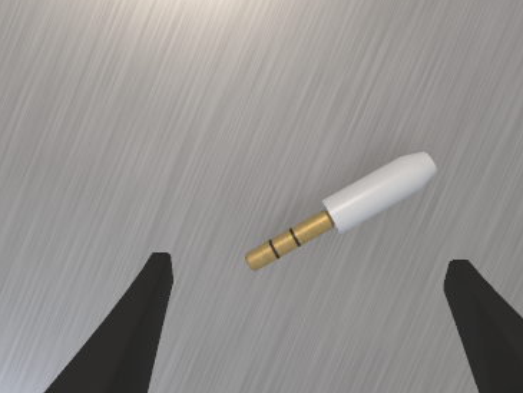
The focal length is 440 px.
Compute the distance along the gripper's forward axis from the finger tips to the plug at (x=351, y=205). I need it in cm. The plug at (x=351, y=205) is 2.5 cm ahead.
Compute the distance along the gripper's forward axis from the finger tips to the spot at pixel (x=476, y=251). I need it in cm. The spot at pixel (x=476, y=251) is 3.0 cm ahead.
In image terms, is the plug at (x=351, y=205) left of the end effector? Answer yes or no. No
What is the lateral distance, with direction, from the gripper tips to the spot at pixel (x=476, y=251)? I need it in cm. 5.9 cm to the right or so.
